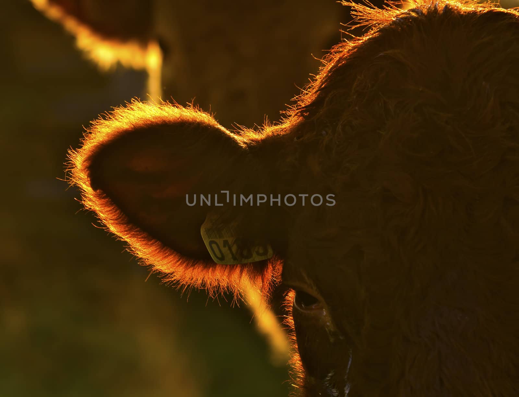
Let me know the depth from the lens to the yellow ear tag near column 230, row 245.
I'd estimate 71.2 centimeters.
